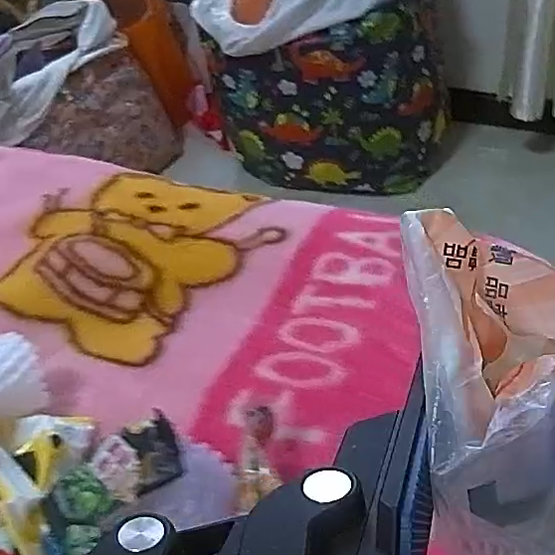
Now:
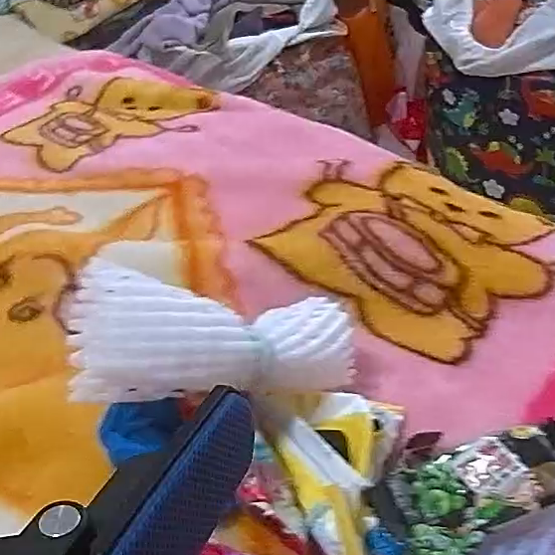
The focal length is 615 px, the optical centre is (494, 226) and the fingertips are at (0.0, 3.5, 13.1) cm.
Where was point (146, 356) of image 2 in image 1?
out of view
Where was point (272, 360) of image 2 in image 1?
out of view
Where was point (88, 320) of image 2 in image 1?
out of view
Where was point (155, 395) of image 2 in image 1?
out of view
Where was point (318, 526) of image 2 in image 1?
[9, 540]
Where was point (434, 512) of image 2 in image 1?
[84, 512]
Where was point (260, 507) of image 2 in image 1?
out of view
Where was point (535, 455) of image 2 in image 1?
[145, 447]
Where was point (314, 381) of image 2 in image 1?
[3, 411]
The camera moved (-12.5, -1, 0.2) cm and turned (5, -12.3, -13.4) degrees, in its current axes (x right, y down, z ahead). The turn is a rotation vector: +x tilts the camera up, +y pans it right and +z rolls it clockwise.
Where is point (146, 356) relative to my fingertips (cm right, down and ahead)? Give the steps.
Same point in image 1: out of view, so can't triangulate
Depth ≈ 18.6 cm
Right of the camera ≈ -12.1 cm
Down from the camera ≈ 4.5 cm
Offset = (right, down, depth) − fingertips = (-12.1, 4.5, 18.6) − (0.0, 3.5, 13.1) = (-12.1, 1.0, 5.5) cm
Between the fingers? no
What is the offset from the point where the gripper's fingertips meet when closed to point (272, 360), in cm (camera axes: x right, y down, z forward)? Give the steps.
Same point in image 1: out of view, so can't triangulate
Depth ≈ 22.8 cm
Right of the camera ≈ -8.8 cm
Down from the camera ≈ 5.3 cm
Offset = (right, down, depth) − fingertips = (-8.8, 5.3, 22.8) − (0.0, 3.5, 13.1) = (-8.8, 1.8, 9.7) cm
Between the fingers? no
